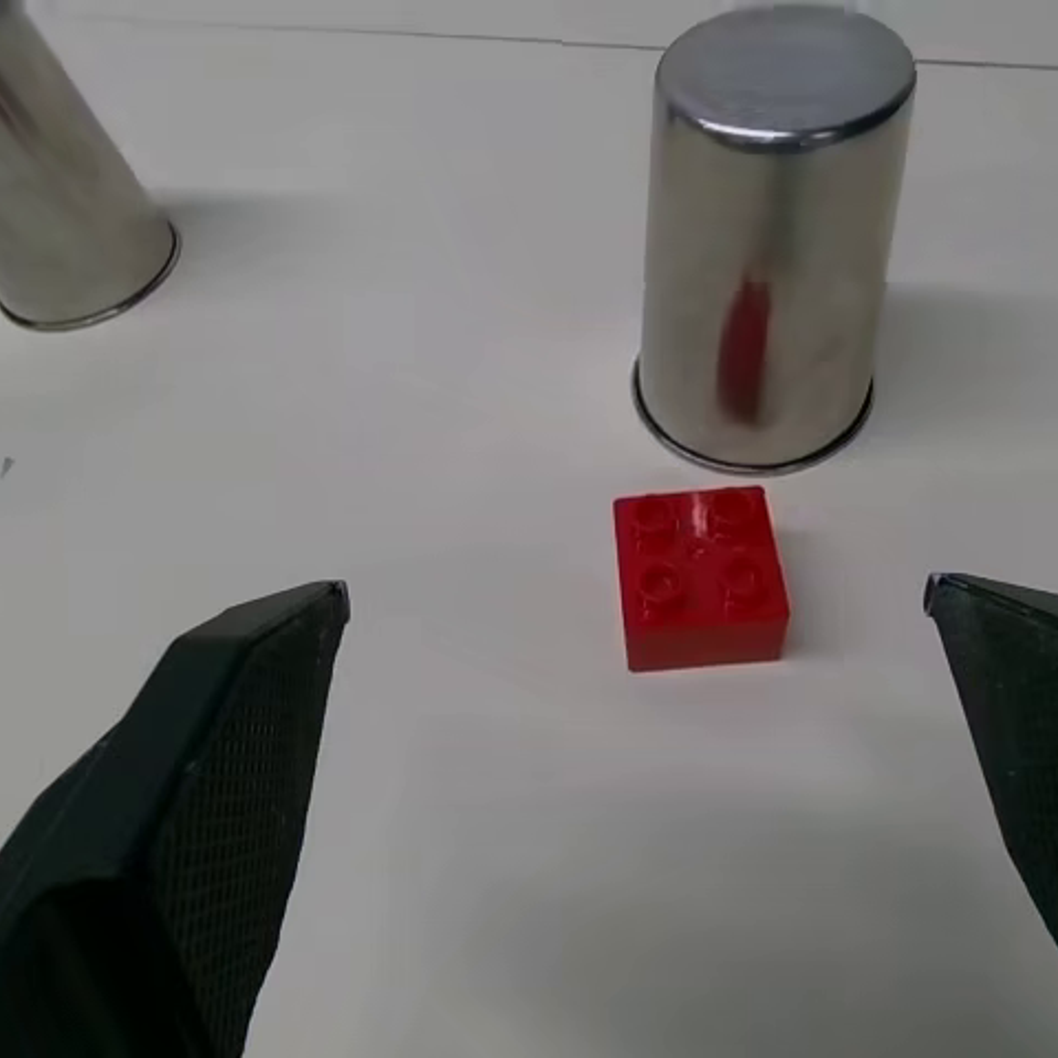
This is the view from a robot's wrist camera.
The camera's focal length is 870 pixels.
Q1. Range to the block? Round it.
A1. 17cm

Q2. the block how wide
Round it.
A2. 3cm

